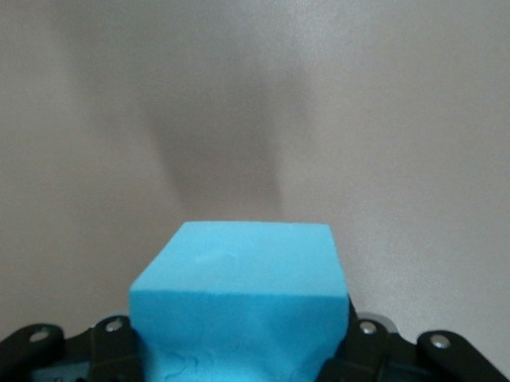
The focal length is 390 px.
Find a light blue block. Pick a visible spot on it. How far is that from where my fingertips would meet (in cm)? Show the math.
Where the fingertips would meet: at (253, 302), depth: about 16.4 cm
Light blue block: at (240, 306), depth: about 10.5 cm
Ahead = object depth - fingertip depth = 10.5 - 16.4 = -5.9 cm
Right of the fingertips: about 0.0 cm
Down from the fingertips: about -2.2 cm
Distance = sqrt(ahead^2 + right^2 + down^2) = sqrt((-5.9)^2 + 0.0^2 + (-2.2)^2) = 6.3 cm
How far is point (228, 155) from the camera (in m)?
0.249
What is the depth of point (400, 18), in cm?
23.5
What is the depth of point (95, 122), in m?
0.251
